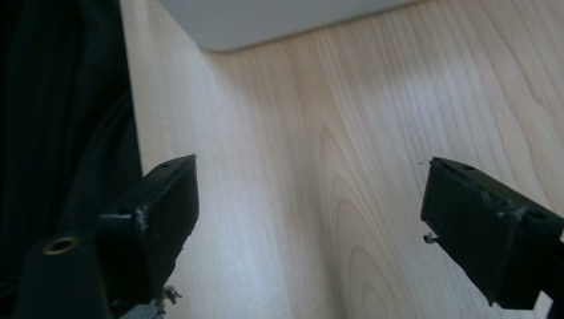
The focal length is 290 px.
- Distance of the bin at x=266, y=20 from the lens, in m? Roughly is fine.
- Approximately 0.18 m.
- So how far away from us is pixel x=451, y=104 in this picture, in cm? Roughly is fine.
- Approximately 18 cm.
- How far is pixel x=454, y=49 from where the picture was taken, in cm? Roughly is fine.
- Approximately 19 cm.
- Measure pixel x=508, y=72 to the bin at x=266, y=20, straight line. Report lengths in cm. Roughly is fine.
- Approximately 15 cm.
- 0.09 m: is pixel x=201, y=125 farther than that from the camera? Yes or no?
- Yes.
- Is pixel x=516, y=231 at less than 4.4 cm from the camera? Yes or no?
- No.
